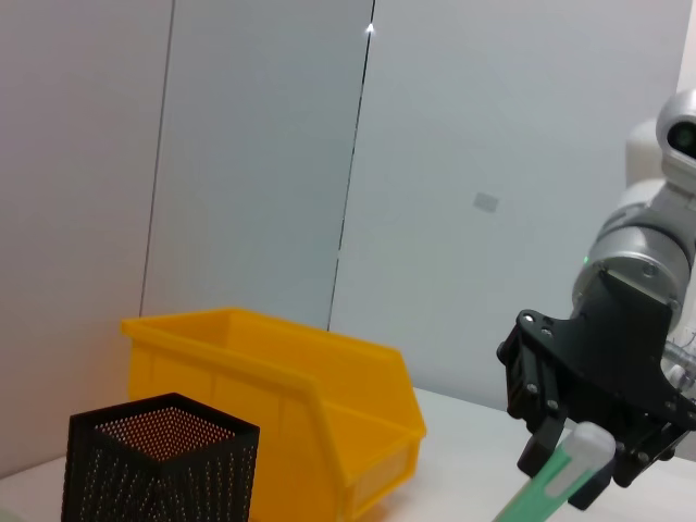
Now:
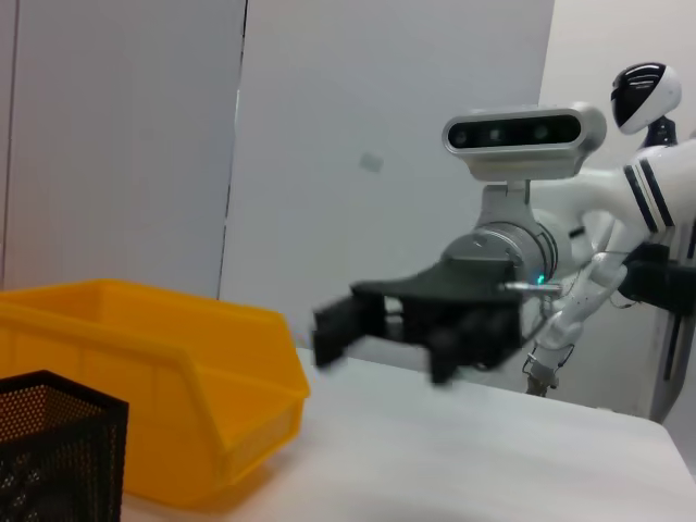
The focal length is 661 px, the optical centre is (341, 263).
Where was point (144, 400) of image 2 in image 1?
[271, 428]
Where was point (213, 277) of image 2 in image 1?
[326, 310]
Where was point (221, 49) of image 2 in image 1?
[344, 91]
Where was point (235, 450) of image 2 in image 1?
[355, 486]
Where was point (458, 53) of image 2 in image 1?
[583, 92]
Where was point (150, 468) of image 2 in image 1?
[272, 496]
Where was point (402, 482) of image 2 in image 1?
out of view
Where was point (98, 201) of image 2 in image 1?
[228, 235]
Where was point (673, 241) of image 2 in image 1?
out of view
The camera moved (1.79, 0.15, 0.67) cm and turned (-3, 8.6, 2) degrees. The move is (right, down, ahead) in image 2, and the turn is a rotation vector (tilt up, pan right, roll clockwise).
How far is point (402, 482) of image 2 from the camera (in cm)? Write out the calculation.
In image 1: out of view, so can't triangulate
Depth: about 55.6 cm
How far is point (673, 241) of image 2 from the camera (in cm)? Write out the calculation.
In image 1: out of view, so can't triangulate
Depth: about 211.0 cm
